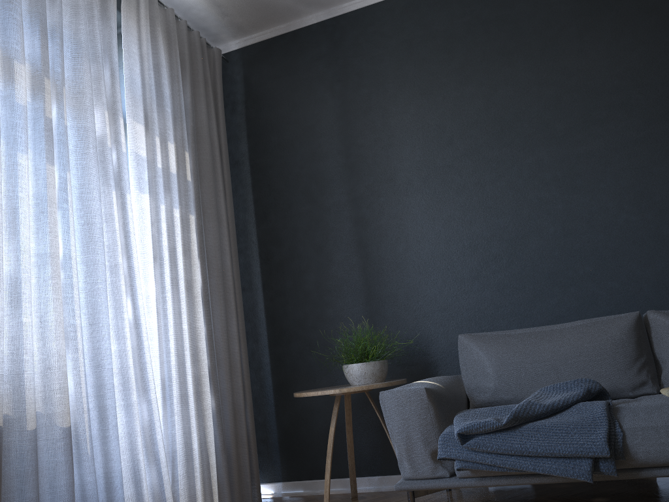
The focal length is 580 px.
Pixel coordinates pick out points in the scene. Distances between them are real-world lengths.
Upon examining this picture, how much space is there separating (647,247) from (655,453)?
1.31 metres

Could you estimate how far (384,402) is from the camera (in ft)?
8.01

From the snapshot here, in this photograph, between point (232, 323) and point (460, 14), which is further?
point (460, 14)

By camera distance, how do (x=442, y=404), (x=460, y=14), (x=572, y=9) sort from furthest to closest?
(x=460, y=14) → (x=572, y=9) → (x=442, y=404)

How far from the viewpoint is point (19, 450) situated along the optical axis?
185 centimetres

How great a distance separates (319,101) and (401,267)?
1.22 meters

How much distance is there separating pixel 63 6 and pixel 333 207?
1.79 metres

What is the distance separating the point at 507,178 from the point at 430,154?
48 centimetres

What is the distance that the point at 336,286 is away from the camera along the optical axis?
11.6 ft

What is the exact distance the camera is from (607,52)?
3.17 metres

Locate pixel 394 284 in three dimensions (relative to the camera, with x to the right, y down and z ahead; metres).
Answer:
(0.36, 0.14, 3.41)

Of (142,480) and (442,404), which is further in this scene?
(442,404)

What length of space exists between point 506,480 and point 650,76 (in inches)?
89.0

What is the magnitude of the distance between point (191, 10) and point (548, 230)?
2529 millimetres

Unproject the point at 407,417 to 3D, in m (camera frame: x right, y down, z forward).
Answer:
(0.30, 0.64, 2.38)

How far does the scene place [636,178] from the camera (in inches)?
120

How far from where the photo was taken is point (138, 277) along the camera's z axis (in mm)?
2489

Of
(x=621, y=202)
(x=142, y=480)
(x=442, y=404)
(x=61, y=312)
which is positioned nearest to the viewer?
(x=61, y=312)

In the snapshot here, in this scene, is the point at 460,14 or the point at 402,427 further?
the point at 460,14

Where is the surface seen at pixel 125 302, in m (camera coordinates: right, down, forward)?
(-0.85, 0.17, 2.36)

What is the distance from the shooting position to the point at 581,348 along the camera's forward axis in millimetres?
2672

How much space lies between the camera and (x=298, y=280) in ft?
11.9

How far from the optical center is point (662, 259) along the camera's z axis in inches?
116
